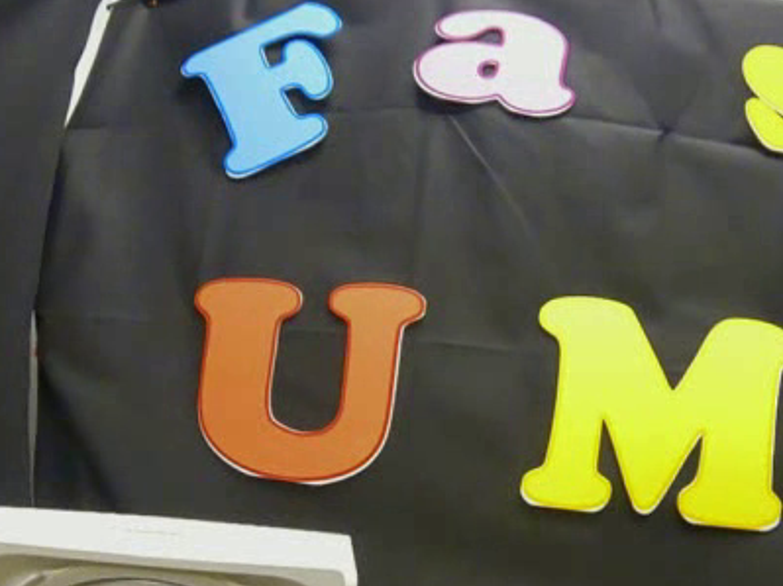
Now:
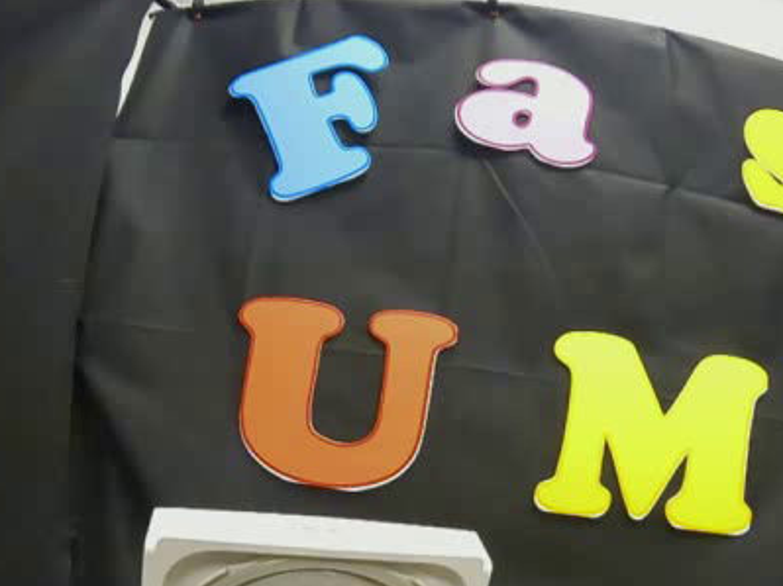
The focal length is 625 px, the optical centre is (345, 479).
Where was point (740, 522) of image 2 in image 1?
[767, 515]
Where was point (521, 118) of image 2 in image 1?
[487, 69]
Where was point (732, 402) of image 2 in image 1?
[754, 374]
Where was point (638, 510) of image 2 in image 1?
[645, 502]
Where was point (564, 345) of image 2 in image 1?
[550, 314]
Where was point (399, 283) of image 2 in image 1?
[362, 255]
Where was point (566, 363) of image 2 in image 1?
[553, 334]
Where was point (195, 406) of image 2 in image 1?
[153, 398]
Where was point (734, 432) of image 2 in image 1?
[757, 408]
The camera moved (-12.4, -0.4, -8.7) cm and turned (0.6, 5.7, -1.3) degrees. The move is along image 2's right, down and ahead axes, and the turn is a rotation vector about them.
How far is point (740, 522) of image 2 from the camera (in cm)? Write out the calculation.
In image 1: (767, 515)
Lens distortion: too large to triangulate
Depth by eye: about 78.8 cm
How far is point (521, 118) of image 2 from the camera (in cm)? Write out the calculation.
In image 1: (487, 69)
Lens distortion: too large to triangulate
Depth by eye: about 80.1 cm
